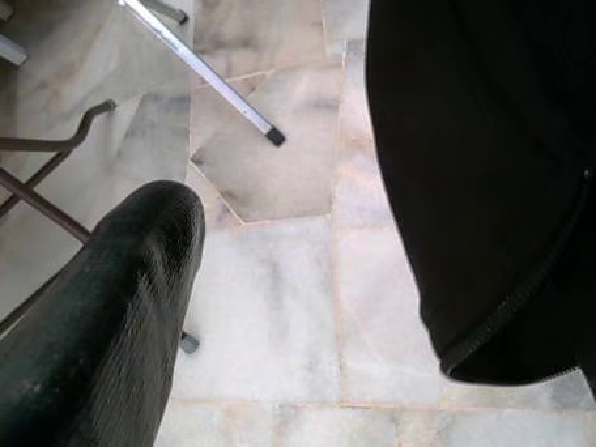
Q: Depth difference? the spot at <148, 89> vs. the spot at <221, 445>.
A: That's about 12.4 in.
Q: What depth does the camera see the spot at <273, 8> at?
A: Its depth is about 41.6 in.
Q: From the camera, how far is the spot at <140, 246>?
A: It's roughly 2.9 in from the lens.
